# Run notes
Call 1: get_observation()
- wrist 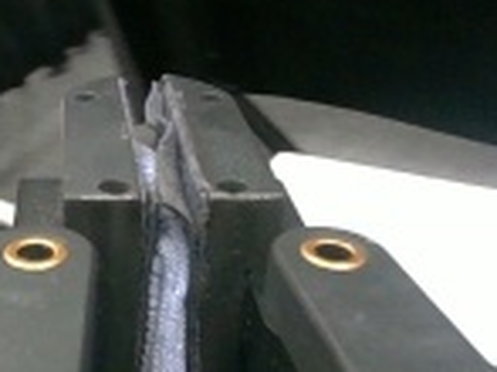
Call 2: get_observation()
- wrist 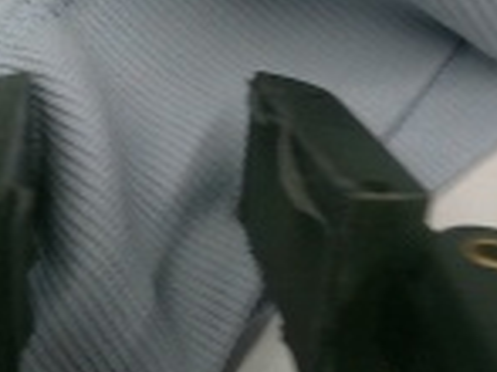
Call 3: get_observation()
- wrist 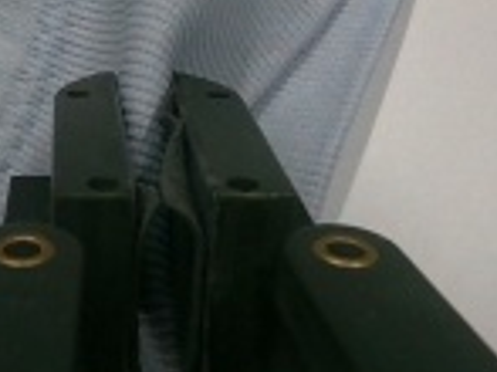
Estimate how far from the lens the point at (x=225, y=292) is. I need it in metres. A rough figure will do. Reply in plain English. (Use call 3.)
The camera is separated from the point at (x=225, y=292) by 0.08 m.

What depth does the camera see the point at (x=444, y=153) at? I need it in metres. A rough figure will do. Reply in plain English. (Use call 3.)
The point at (x=444, y=153) lies at roughly 0.12 m from the camera.

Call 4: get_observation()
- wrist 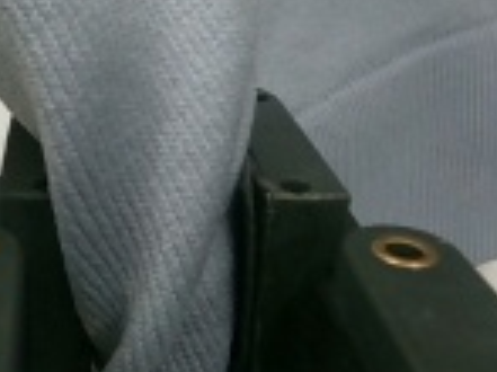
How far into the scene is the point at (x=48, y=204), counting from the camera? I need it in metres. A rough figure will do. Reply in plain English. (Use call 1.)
The estimated depth of the point at (x=48, y=204) from the camera is 0.09 m.

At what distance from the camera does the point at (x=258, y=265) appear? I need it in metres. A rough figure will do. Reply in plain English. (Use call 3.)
The range from the camera to the point at (x=258, y=265) is 0.08 m.

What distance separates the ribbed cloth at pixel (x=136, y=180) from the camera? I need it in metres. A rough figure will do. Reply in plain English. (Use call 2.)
The camera is separated from the ribbed cloth at pixel (x=136, y=180) by 0.11 m.

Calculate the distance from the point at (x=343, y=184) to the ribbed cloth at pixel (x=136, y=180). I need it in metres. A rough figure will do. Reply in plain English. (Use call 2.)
A straight line from the point at (x=343, y=184) to the ribbed cloth at pixel (x=136, y=180) would be 0.04 m long.

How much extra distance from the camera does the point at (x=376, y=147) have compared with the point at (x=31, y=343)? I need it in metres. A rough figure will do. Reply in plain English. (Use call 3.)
The point at (x=376, y=147) is more remote from the camera than the point at (x=31, y=343) by 0.06 m.

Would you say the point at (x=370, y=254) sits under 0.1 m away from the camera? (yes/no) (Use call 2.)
Yes

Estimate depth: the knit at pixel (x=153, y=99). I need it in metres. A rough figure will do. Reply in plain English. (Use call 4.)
The distance between the lens and the knit at pixel (x=153, y=99) is 0.08 m.

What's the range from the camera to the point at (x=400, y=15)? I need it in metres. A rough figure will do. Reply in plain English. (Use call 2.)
Relative to the camera, the point at (x=400, y=15) sits at a depth of 0.13 m.

